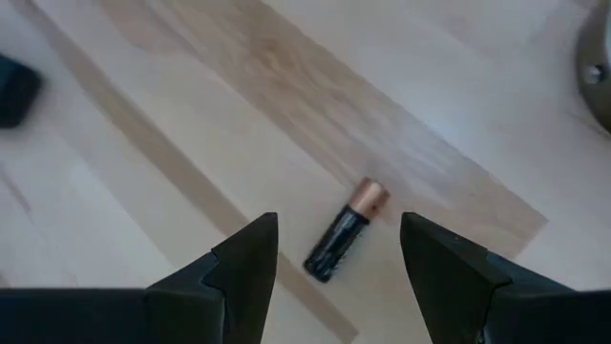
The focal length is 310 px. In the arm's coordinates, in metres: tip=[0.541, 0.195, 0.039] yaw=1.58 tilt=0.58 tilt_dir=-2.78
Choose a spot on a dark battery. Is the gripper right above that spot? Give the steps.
Dark battery: at (359, 211)
Spot straight below the gripper: (347, 226)
Error right in the image ≈ 0.005 m
Error up in the image ≈ 0.006 m
Image right, in the arm's axes = (cos(yaw), sin(yaw)) = (cos(1.58), sin(1.58)) = (-0.009, 1.000)
Image up, in the arm's axes = (-sin(yaw), cos(yaw)) = (-1.000, -0.009)
Move = error right × image right + error up × image up = 0.005 × (-0.009, 1.000) + 0.006 × (-1.000, -0.009) = (-0.006, 0.005) m
Goal = tip + move = (0.541, 0.195) + (-0.006, 0.005) = (0.535, 0.200) m
Length of the move = √((-0.006)² + 0.005²) = 0.008 m
Lined up (within 0.02 m)? 0.008 < 0.02, so yes
